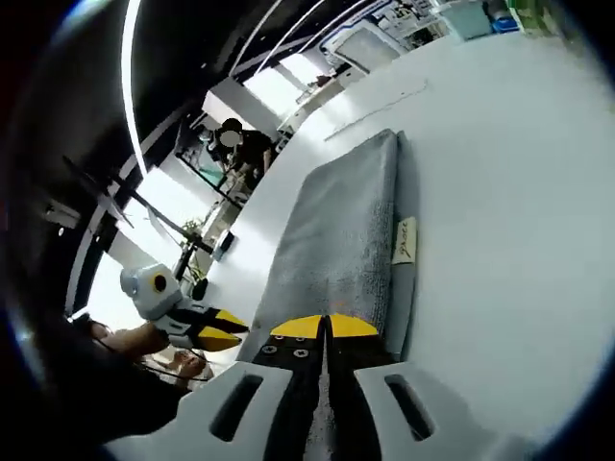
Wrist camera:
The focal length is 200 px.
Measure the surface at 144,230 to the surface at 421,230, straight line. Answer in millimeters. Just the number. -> 4827
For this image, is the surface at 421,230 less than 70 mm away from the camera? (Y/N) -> N
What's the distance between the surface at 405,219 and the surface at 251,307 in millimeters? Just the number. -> 244
